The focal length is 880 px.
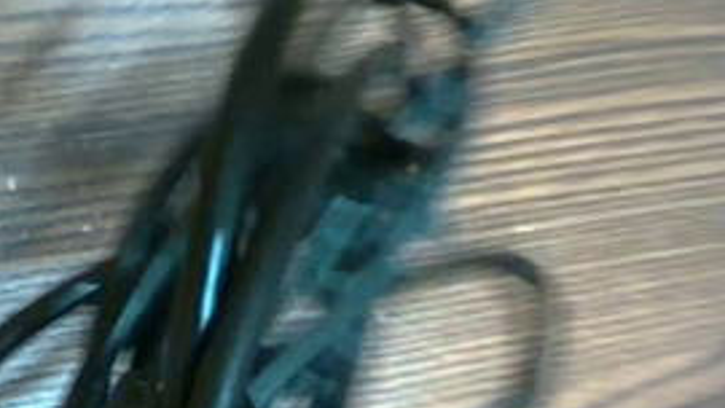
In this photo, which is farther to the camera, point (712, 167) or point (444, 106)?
point (712, 167)

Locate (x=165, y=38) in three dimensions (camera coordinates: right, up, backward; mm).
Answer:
(-43, 36, -184)

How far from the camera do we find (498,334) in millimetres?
243

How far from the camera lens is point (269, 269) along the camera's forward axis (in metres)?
0.09

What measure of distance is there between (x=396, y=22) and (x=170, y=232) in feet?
0.23

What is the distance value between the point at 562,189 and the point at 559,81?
28 millimetres

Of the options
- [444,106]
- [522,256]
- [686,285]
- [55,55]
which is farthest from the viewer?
[686,285]

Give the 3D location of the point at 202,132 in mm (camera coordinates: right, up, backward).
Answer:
(-36, 16, -194)

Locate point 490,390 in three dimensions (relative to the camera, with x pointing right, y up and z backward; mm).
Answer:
(32, -49, -247)

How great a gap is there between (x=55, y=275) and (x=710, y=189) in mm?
175

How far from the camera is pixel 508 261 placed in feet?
0.78

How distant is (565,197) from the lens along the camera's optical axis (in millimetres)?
238

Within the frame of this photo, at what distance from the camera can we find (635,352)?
263mm

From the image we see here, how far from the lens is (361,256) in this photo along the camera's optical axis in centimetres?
21.3

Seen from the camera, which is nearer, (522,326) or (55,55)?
(55,55)

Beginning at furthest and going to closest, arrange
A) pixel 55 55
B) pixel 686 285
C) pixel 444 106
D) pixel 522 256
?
pixel 686 285 → pixel 522 256 → pixel 444 106 → pixel 55 55

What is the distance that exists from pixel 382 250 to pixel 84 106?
0.08 meters

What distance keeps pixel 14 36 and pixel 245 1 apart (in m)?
0.05

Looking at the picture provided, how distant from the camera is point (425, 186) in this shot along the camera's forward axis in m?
0.22

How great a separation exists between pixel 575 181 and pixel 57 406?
0.14 m

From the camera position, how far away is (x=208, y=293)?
0.09 meters

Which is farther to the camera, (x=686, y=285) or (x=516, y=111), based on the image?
(x=686, y=285)

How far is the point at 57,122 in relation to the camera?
0.18 metres
